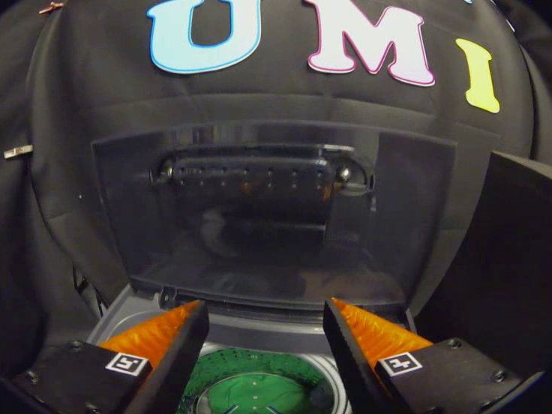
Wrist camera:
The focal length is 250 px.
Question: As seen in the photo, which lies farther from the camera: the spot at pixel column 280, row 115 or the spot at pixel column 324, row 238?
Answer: spot at pixel column 280, row 115

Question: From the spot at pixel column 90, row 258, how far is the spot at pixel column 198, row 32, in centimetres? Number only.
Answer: 93.7

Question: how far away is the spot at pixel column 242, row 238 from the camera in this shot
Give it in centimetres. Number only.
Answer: 24.0

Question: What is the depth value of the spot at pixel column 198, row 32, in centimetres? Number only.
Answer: 44.4

